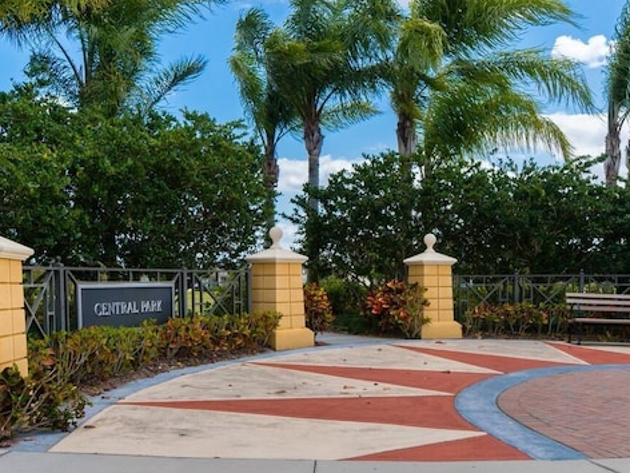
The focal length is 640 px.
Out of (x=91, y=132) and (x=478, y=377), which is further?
(x=91, y=132)

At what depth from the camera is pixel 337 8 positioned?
18.1 m

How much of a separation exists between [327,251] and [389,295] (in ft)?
9.61

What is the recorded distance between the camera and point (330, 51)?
17.0 metres

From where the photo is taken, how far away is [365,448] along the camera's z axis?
15.9ft

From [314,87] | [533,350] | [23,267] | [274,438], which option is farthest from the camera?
[314,87]

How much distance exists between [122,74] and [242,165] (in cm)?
649

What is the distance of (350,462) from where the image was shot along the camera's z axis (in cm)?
443

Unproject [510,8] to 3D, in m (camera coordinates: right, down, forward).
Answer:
(5.12, -5.95, 16.58)

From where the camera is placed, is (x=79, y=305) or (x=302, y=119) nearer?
(x=79, y=305)

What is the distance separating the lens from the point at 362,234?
14.3 meters

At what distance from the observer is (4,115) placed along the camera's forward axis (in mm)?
10161

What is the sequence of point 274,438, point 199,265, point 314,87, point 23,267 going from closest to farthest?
point 274,438, point 23,267, point 199,265, point 314,87

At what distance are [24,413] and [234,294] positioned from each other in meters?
5.68

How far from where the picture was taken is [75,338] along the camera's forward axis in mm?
7112

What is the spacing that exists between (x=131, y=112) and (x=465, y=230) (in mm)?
7818

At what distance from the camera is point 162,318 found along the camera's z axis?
9.30 metres

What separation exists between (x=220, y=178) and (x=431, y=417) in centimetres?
710

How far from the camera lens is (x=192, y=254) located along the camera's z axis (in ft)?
40.6

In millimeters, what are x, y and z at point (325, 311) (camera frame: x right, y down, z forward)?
(192, 1421, 12004)

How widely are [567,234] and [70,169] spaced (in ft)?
32.5

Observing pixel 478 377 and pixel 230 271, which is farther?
pixel 230 271

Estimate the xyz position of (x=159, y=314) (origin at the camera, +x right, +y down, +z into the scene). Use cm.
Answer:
(-222, 112, 925)
